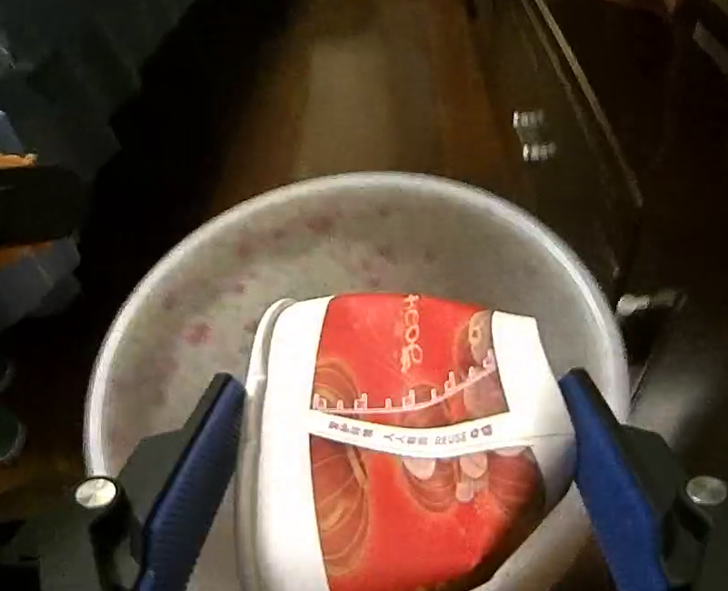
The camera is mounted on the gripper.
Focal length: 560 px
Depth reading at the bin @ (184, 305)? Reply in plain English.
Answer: Around 0.270 metres.
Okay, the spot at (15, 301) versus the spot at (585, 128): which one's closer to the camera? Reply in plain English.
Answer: Looks like the spot at (585, 128).
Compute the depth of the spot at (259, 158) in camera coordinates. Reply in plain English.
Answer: Close to 1.011 metres.
